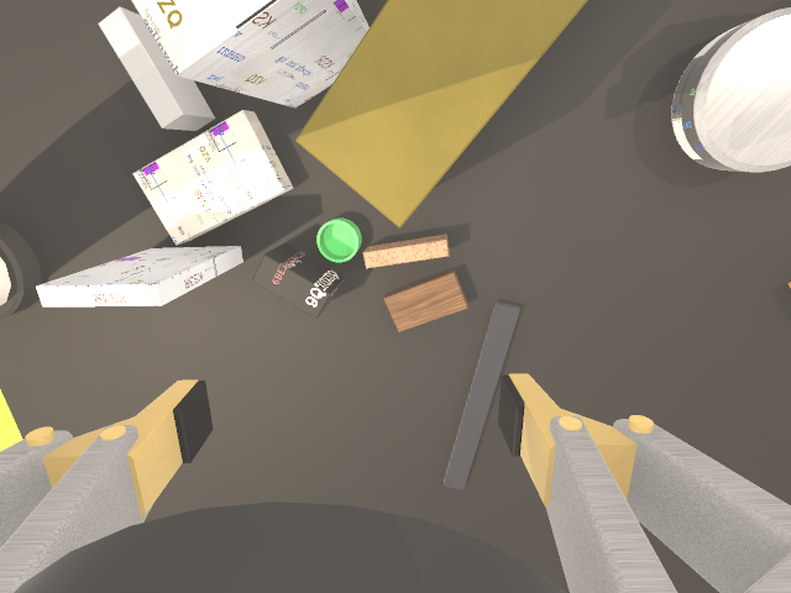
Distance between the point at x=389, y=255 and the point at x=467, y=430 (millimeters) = 171
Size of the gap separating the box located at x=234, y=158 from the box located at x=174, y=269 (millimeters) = 5
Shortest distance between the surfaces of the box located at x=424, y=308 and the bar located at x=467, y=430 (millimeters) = 21
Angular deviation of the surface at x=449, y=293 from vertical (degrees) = 90
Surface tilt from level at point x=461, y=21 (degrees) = 0
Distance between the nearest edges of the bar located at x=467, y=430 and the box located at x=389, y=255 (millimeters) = 55
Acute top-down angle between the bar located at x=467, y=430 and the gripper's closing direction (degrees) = 79
